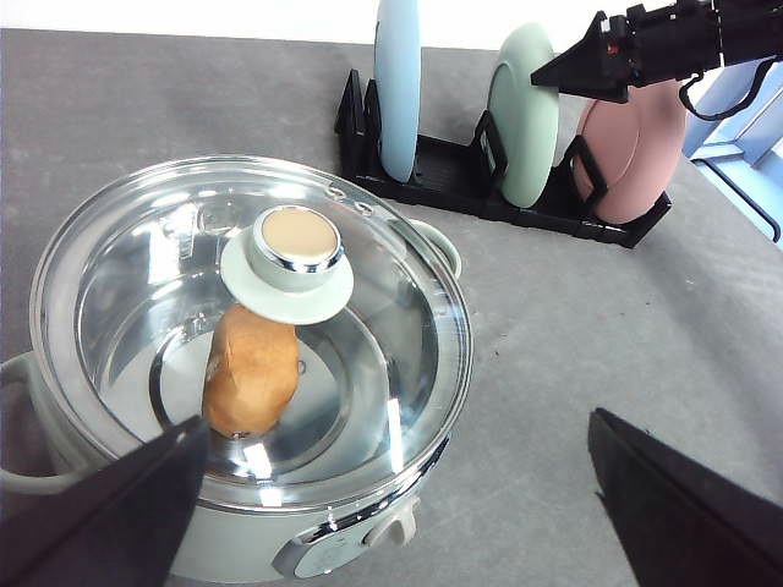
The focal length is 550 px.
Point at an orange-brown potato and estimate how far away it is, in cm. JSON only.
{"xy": [251, 379], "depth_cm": 32.8}
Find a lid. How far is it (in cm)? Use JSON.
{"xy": [131, 296], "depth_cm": 35.8}
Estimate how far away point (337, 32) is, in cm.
83.2
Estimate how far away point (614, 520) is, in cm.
11.1
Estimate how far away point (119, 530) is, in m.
0.089
